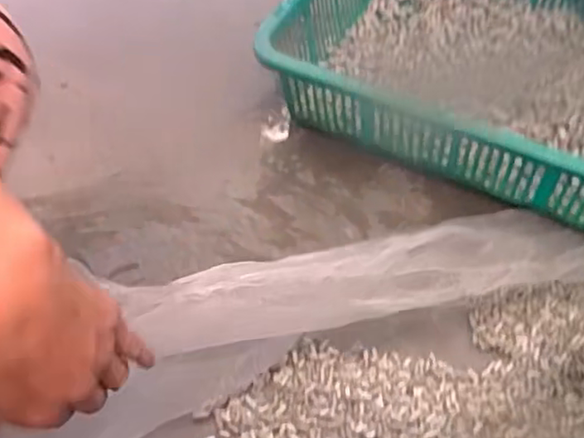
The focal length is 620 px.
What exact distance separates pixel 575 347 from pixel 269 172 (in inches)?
14.51

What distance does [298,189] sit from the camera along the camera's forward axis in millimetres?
689

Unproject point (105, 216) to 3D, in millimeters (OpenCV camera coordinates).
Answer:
(-197, -3, 681)

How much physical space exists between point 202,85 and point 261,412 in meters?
0.425

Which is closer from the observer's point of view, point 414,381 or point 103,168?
point 414,381

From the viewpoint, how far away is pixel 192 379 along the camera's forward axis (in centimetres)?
55.3

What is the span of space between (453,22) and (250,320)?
54.6cm

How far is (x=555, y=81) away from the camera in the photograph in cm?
72.2

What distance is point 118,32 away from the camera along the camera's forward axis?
2.787 ft

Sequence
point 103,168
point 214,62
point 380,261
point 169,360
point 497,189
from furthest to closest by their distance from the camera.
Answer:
point 214,62, point 103,168, point 497,189, point 169,360, point 380,261

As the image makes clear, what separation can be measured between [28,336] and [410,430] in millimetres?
329

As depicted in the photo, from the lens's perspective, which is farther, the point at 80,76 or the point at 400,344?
the point at 80,76

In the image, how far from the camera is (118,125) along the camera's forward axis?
767 millimetres

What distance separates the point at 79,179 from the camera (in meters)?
0.715

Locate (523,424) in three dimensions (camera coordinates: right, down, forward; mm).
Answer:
(201, 178, 527)

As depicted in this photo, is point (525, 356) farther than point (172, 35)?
No

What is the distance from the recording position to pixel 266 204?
679 mm

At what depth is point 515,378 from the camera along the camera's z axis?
0.549 metres

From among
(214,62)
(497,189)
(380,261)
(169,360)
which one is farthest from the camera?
(214,62)

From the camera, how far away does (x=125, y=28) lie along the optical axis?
85.4cm

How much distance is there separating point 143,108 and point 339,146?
0.252 meters

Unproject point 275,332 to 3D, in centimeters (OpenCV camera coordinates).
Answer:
(-1.1, 8.2, 45.7)

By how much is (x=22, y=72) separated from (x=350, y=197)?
15.10 inches
